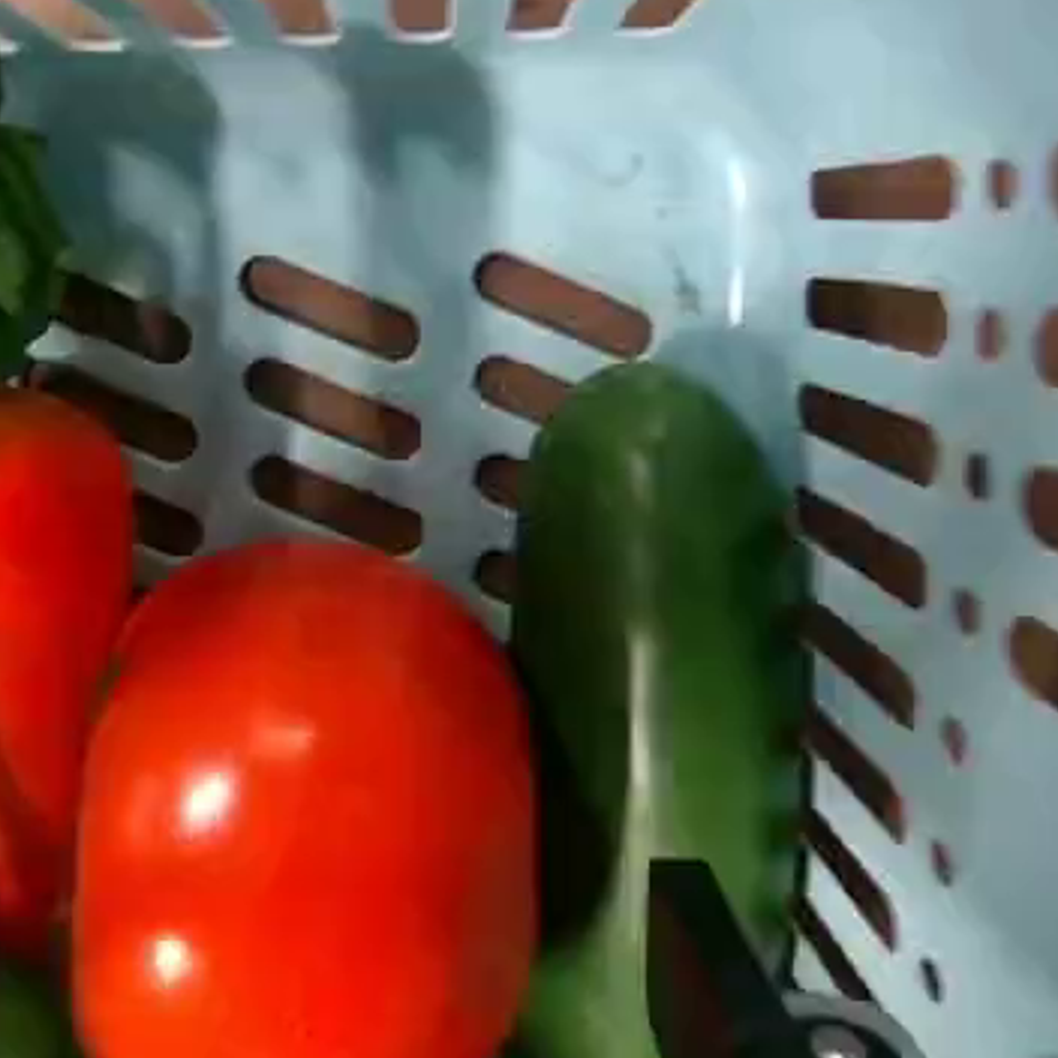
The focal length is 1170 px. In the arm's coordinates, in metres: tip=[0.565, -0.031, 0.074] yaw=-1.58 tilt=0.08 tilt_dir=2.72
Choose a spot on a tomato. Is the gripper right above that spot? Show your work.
Tomato: at (302, 912)
Spot straight below the gripper: (324, 872)
Gap right in the picture ≈ -0.002 m
Gap up in the picture ≈ 0.000 m
Picture right, in the arm's axes = (cos(yaw), sin(yaw)) = (cos(-1.58), sin(-1.58)) = (-0.009, -1.000)
Picture up, in the arm's axes = (-sin(yaw), cos(yaw)) = (1.000, -0.009)
Move = gap right × picture right + gap up × picture up = -0.002 × (-0.009, -1.000) + 0.000 × (1.000, -0.009) = (0.000, 0.002) m
New position = tip + move = (0.565, -0.031) + (0.000, 0.002) = (0.565, -0.029) m
Distance to move = √(0.000² + 0.002²) = 0.002 m
Lined up (within 0.02 m)? 0.002 < 0.02, so yes
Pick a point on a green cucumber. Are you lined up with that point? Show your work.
Green cucumber: at (662, 566)
Spot straight below the gripper: (324, 872)
Gap right in the picture ≈ 0.050 m
Gap up in the picture ≈ 0.033 m
Picture right, in the arm's axes = (cos(yaw), sin(yaw)) = (cos(-1.58), sin(-1.58)) = (-0.009, -1.000)
Picture up, in the arm's axes = (-sin(yaw), cos(yaw)) = (1.000, -0.009)
Move = gap right × picture right + gap up × picture up = 0.050 × (-0.009, -1.000) + 0.033 × (1.000, -0.009) = (0.033, -0.050) m
New position = tip + move = (0.565, -0.031) + (0.033, -0.050) = (0.598, -0.081) m
Distance to move = √(0.033² + (-0.050)²) = 0.060 m
Lined up (within 0.02 m)? 0.060 ≥ 0.02, so no
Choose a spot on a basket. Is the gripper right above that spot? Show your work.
Basket: at (876, 82)
Spot straight below the gripper: (324, 872)
Gap right in the picture ≈ 0.065 m
Gap up in the picture ≈ 0.100 m
Picture right, in the arm's axes = (cos(yaw), sin(yaw)) = (cos(-1.58), sin(-1.58)) = (-0.009, -1.000)
Picture up, in the arm's axes = (-sin(yaw), cos(yaw)) = (1.000, -0.009)
Move = gap right × picture right + gap up × picture up = 0.065 × (-0.009, -1.000) + 0.100 × (1.000, -0.009) = (0.099, -0.066) m
New position = tip + move = (0.565, -0.031) + (0.099, -0.066) = (0.664, -0.097) m
Distance to move = √(0.099² + (-0.066)²) = 0.119 m
Lined up (within 0.02 m)? 0.119 ≥ 0.02, so no
